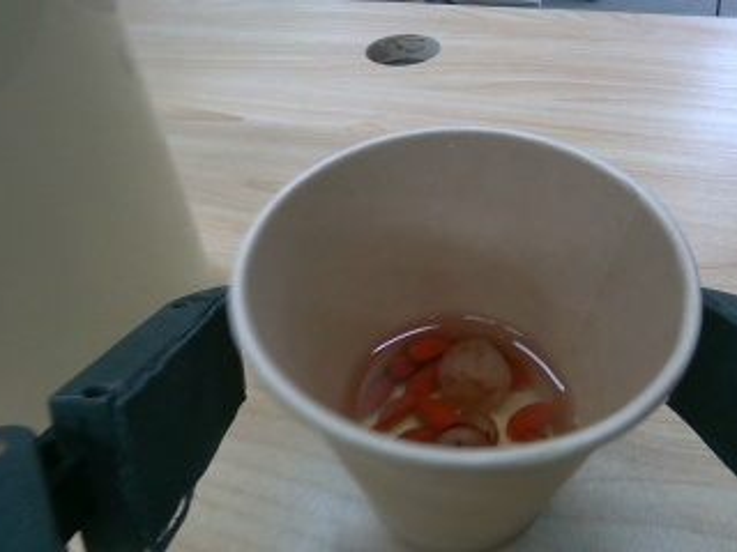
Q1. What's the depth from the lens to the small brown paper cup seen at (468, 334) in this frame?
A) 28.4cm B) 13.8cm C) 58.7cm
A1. B

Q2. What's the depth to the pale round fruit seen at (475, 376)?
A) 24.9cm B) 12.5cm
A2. B

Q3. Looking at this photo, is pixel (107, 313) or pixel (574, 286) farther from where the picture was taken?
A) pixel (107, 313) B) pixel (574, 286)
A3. A

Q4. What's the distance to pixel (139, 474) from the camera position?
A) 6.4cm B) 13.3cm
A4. A

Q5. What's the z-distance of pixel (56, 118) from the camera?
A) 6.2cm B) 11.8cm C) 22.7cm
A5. B

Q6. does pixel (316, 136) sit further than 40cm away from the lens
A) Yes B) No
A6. B

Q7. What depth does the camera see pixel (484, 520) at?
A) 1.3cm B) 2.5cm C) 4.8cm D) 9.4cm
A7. D

